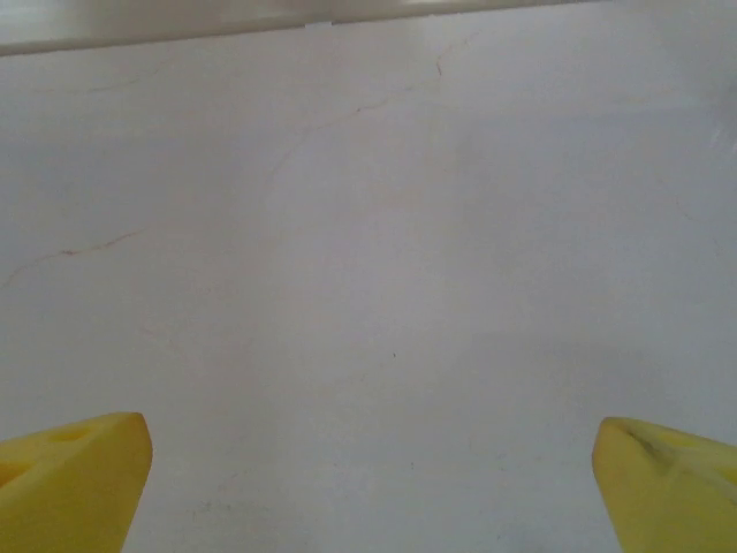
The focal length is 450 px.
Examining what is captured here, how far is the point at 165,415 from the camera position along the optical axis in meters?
0.180

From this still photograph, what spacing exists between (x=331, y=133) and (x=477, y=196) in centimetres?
10.2

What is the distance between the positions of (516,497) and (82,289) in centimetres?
21.7

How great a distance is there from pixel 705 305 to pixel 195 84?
33.8cm

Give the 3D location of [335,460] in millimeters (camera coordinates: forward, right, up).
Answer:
(163, -11, -66)

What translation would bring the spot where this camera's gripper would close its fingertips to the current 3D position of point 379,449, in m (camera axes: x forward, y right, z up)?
(0.069, 0.003, -0.029)

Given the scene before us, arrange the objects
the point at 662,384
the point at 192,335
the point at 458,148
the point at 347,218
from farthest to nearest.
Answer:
the point at 458,148, the point at 347,218, the point at 192,335, the point at 662,384

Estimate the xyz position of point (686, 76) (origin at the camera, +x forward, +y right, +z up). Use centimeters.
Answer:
(26.9, 19.2, 12.0)

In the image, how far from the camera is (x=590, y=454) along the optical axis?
153 mm

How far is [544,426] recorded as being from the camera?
0.161 m

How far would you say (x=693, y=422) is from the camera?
0.155 metres

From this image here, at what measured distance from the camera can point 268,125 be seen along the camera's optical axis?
0.289 metres

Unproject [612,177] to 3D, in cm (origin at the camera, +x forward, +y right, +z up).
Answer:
(22.7, 12.4, 5.0)

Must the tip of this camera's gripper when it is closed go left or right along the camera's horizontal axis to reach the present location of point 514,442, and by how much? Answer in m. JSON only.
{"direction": "right", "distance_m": 0.051}

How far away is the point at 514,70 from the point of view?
0.960 ft

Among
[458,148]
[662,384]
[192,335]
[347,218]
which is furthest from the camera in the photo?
[458,148]

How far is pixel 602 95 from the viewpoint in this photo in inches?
10.55

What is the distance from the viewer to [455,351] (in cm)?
18.2

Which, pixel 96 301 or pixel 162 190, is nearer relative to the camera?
pixel 96 301

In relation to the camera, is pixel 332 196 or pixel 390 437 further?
pixel 332 196

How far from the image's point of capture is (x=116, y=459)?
0.084 m

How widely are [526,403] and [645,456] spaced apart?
9.0 centimetres

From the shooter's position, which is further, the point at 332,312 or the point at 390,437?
the point at 332,312

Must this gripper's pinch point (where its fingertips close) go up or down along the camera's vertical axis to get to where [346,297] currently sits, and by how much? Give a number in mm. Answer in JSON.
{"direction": "up", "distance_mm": 24}

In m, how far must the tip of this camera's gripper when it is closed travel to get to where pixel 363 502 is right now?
0.073

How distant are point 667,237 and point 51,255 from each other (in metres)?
0.309

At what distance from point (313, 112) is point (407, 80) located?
0.219 feet
